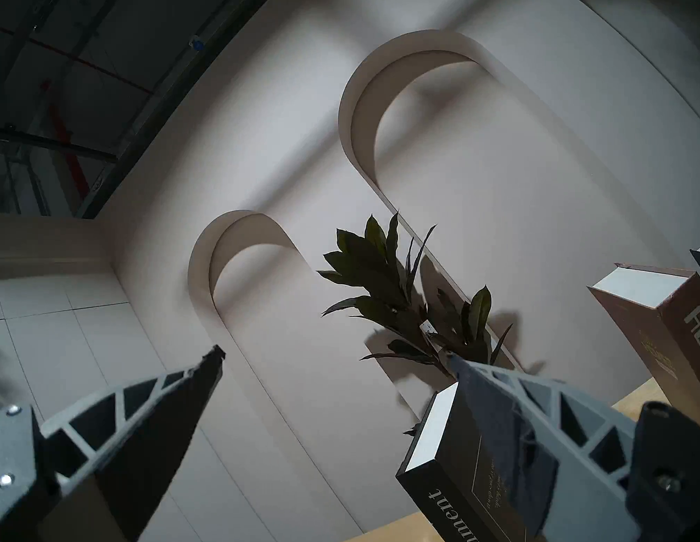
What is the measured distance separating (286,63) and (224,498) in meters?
2.451

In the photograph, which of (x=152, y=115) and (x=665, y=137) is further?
(x=152, y=115)

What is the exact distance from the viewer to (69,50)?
2.555 meters

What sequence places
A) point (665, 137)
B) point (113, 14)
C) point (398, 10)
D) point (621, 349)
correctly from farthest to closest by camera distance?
point (113, 14)
point (398, 10)
point (621, 349)
point (665, 137)

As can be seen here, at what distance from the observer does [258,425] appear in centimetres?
185.4

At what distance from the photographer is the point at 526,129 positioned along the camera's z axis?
1506 mm

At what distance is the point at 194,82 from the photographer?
6.609ft

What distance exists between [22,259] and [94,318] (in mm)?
552

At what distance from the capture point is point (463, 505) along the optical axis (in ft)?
0.757

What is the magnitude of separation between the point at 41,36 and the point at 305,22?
2.679 meters

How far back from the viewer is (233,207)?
1.871m

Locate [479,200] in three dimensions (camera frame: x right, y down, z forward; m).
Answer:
(0.621, -0.336, 1.604)

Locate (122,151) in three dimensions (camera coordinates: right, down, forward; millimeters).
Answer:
(-1547, -812, 2111)

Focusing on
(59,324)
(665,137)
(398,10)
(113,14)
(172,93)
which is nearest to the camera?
(665,137)

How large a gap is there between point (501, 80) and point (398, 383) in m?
1.517

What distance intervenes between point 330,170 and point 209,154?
80.4cm

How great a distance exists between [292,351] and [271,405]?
0.368m

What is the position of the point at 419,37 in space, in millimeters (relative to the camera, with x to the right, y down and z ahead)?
(342, -1133, 1541)

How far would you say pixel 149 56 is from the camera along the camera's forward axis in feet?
10.339

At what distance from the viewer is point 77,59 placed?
266.9cm

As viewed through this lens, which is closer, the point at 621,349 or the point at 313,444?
the point at 621,349

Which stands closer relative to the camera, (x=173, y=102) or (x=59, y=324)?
(x=59, y=324)

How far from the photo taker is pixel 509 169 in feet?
5.077
